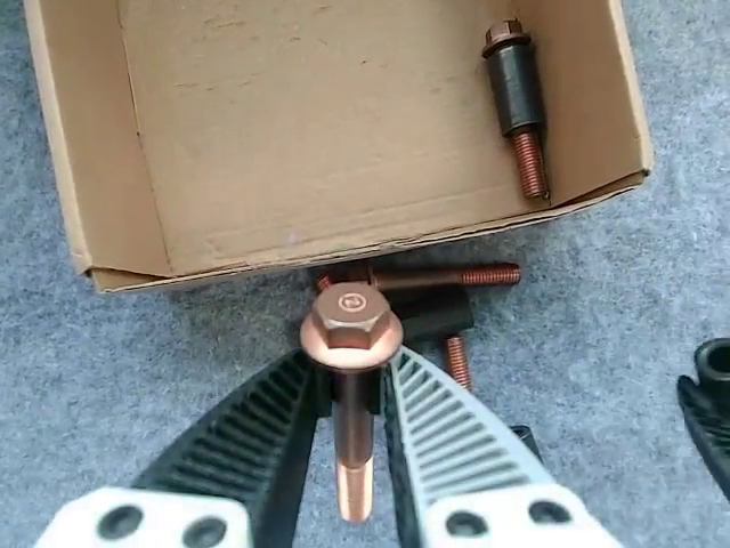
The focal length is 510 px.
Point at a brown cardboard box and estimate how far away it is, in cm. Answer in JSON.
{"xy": [285, 126], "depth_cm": 22.0}
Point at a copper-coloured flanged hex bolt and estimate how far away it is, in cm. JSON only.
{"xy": [351, 331], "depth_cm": 10.7}
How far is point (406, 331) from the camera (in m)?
0.195
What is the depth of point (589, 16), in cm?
16.5
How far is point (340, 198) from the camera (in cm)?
21.7
